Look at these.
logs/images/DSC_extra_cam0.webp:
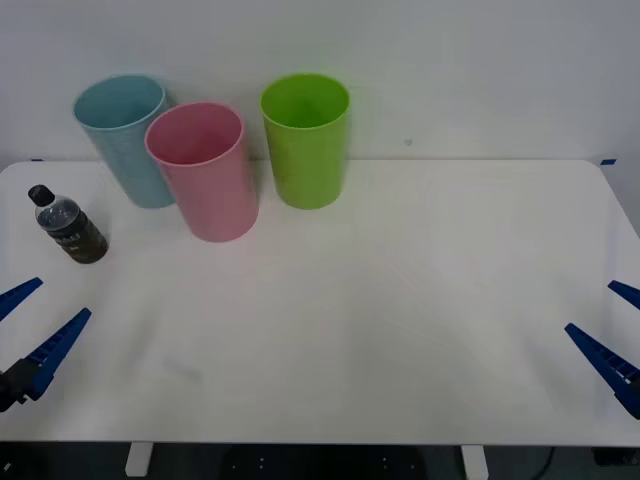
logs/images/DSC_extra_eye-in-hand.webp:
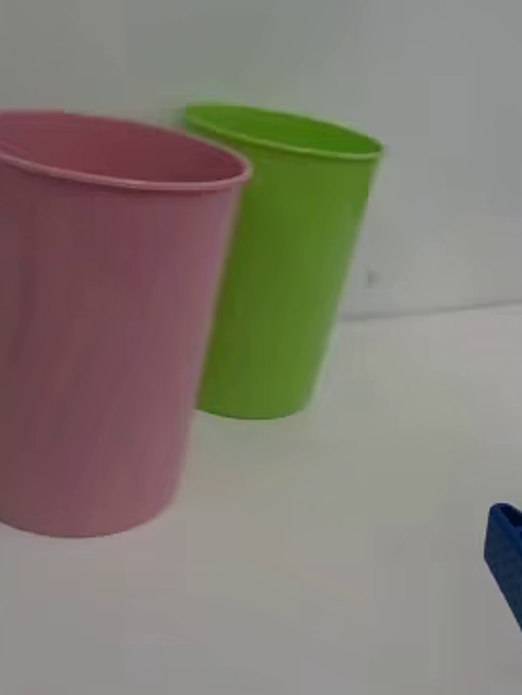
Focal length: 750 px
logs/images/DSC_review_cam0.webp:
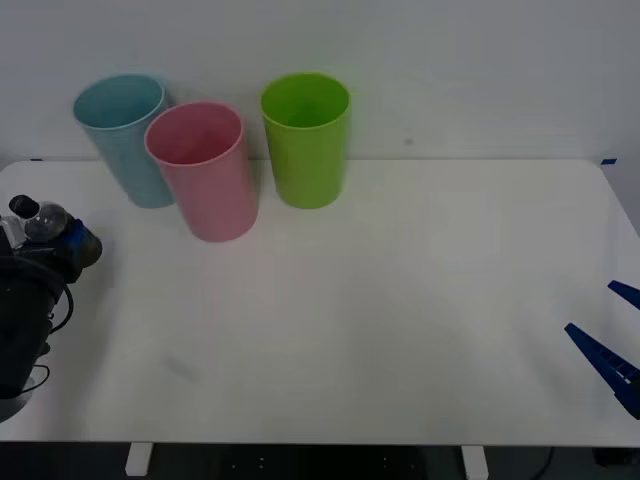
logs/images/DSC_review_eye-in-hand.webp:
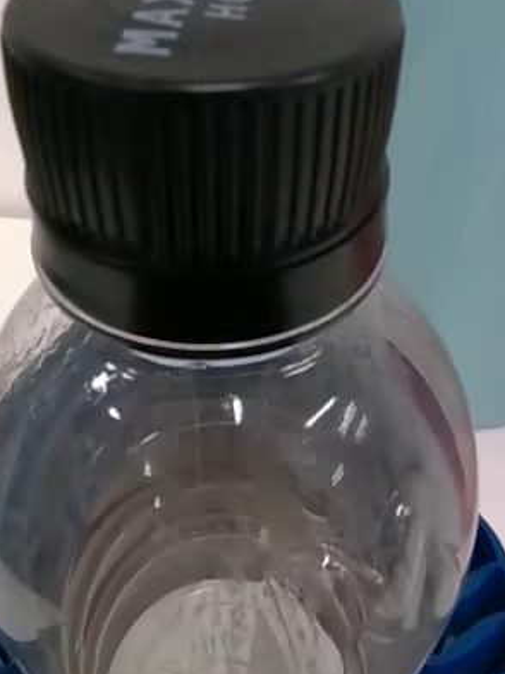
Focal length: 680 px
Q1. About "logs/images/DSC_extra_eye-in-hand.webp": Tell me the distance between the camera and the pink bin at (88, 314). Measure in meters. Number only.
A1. 0.377

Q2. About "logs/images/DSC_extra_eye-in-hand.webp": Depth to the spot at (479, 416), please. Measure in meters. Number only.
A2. 0.692

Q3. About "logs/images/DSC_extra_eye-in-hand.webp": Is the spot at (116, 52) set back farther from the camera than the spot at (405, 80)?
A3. No

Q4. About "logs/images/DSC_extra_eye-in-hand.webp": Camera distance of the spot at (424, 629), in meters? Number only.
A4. 0.428

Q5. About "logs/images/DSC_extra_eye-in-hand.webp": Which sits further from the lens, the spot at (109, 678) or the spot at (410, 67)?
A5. spot at (410, 67)

